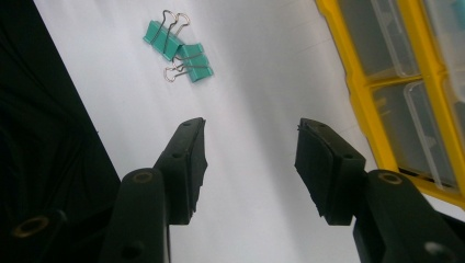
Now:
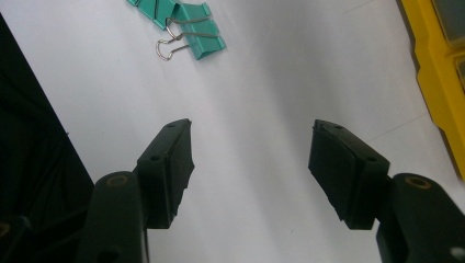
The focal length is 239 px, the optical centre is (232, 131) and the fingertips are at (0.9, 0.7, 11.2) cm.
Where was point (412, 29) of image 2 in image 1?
[345, 65]
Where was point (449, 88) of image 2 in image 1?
[367, 108]
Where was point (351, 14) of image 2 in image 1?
[303, 53]
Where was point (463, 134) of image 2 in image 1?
[376, 141]
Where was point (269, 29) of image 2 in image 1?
[244, 61]
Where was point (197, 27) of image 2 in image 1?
[194, 61]
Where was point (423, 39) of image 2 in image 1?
[350, 74]
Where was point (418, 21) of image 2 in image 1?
[347, 61]
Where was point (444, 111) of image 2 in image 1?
[366, 124]
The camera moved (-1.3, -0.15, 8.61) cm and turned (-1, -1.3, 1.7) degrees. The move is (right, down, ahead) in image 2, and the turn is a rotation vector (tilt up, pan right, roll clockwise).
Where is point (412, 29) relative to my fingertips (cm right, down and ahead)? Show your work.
Same point in image 1: (345, 65)
Lens distortion: small
Without the rotation = (345, 65) rotated by (1, 1.3, -1.7) degrees = (350, 56)
Shift in x = 350 − 412 = -62 px
Pixels from centre = 350 − 232 = 118 px
Depth = (focal length × move right − pixels from centre × move ahead) / shift = (239 × (-1.3) − 118 × 8.61) / (-62) = (-310.7 − 1015.98) / (-62) = -1326.68 / (-62) = 21.4 cm
Right of the camera ≈ 16.3 cm
Down from the camera ≈ -9.3 cm
Offset = (right, down, depth) − fingertips = (16.3, -9.3, 21.4) − (0.9, 0.7, 11.2) = (15.4, -10.0, 10.2) cm
Is that point where the fingertips would close? no
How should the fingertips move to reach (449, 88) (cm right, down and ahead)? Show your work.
Same point in image 1: (367, 108)
Lens distortion: small
Without the rotation = (367, 108) rotated by (1, 1.3, -1.7) degrees = (374, 99)
Shift in x = 374 − 449 = -75 px
Pixels from centre = 374 − 232 = 142 px
Depth = (focal length × move right − pixels from centre × move ahead) / shift = (239 × (-1.3) − 142 × 8.61) / (-75) = (-310.7 − 1222.62) / (-75) = -1533.32 / (-75) = 20.4 cm
Right of the camera ≈ 18.7 cm
Down from the camera ≈ -3.7 cm
Offset = (right, down, depth) − fingertips = (18.7, -3.7, 20.4) − (0.9, 0.7, 11.2) = (17.8, -4.4, 9.2) cm
Is that point where the fingertips would close? no
